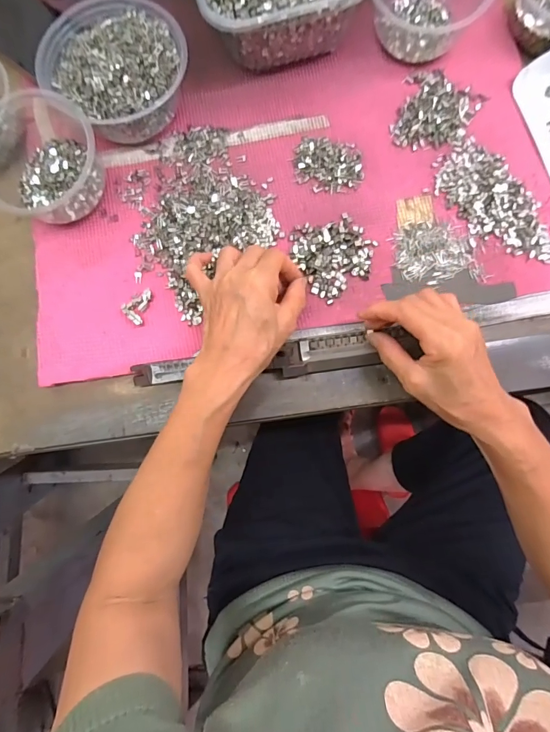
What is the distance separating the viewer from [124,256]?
15.47 inches

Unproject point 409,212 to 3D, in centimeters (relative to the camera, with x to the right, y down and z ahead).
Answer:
(13.3, -15.3, 39.3)

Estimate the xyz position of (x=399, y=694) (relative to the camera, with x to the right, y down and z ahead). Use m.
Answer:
(0.078, 0.206, 0.250)

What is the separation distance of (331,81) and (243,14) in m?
0.112

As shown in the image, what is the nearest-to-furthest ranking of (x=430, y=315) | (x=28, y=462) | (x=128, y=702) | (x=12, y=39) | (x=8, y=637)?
(x=128, y=702)
(x=430, y=315)
(x=8, y=637)
(x=12, y=39)
(x=28, y=462)

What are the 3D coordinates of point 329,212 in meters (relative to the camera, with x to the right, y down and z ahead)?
(0.054, -0.154, 0.393)

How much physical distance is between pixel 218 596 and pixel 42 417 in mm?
309

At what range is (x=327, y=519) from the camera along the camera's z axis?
547mm

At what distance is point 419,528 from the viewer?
0.527 meters

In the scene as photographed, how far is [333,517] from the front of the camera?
552 millimetres

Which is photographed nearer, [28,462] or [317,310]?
[317,310]

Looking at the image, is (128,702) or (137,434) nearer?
(128,702)

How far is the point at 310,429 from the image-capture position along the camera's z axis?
57.1cm

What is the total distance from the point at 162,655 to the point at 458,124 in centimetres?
53.1

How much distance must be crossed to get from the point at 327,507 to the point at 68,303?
1.352ft

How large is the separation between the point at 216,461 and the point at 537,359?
0.838 meters

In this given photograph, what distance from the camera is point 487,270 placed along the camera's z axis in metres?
0.381

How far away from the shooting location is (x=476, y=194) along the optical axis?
1.268 ft

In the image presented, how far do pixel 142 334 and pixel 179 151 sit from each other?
0.196 metres

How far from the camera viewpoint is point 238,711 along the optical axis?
0.237 m

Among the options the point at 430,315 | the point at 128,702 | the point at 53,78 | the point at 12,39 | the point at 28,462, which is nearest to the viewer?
the point at 128,702

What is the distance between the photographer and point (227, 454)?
3.528 feet

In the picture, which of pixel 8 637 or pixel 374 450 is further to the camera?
pixel 374 450
